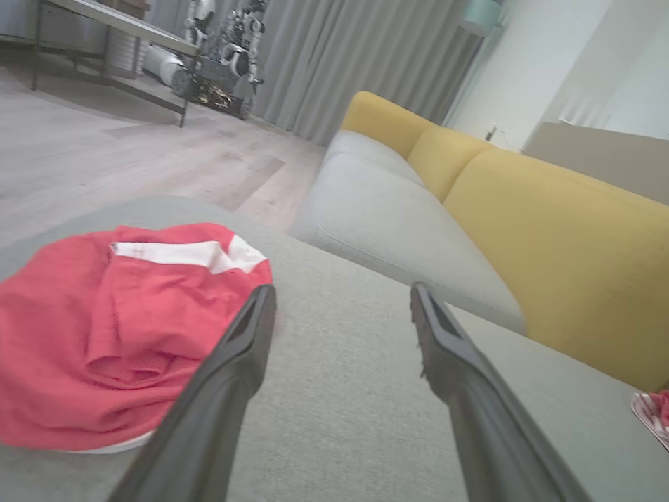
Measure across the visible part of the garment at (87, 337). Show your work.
Actual span ≈ 20.1 cm
Endpoints: (4, 443), (176, 226)
Span in the image = √((176 − 4)² + (443 − 226)²) = 277 px
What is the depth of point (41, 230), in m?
0.834
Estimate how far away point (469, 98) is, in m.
2.990
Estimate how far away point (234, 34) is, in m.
2.967
